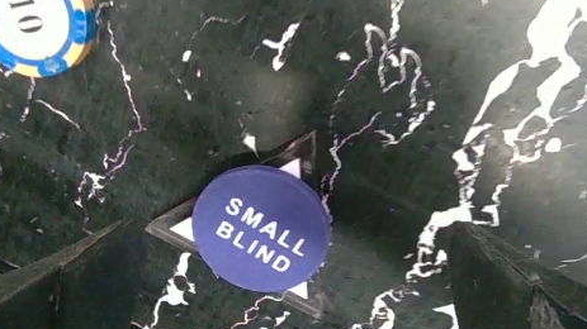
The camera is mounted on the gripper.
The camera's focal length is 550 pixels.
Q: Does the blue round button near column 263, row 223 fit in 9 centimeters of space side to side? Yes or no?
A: Yes.
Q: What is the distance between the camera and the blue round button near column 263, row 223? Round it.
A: 19 centimeters.
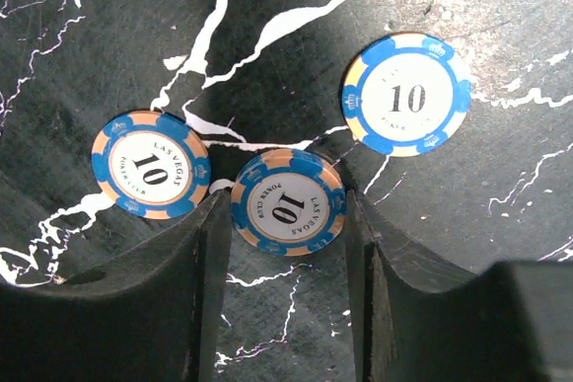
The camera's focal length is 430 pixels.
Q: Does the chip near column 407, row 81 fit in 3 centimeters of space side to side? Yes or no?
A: No.
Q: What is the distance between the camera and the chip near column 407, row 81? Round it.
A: 13 centimeters.
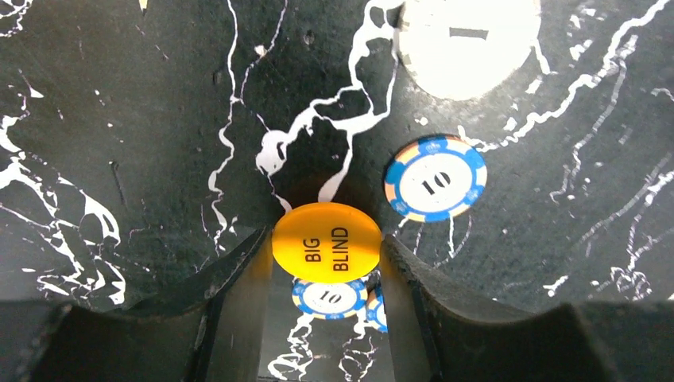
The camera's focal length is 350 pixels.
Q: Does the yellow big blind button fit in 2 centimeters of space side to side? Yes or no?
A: No.
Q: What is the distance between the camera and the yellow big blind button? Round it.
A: 14 centimeters.
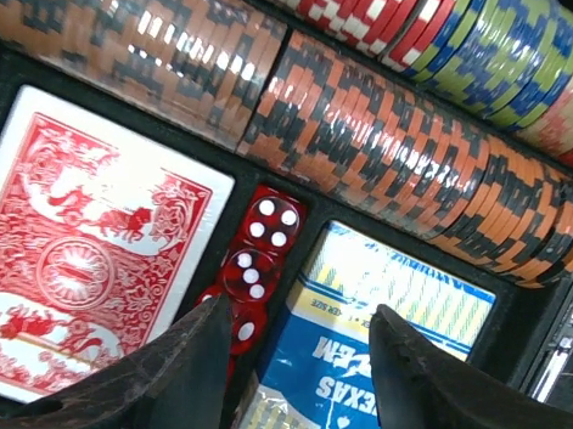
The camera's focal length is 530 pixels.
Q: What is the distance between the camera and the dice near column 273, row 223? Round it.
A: 16 centimeters.
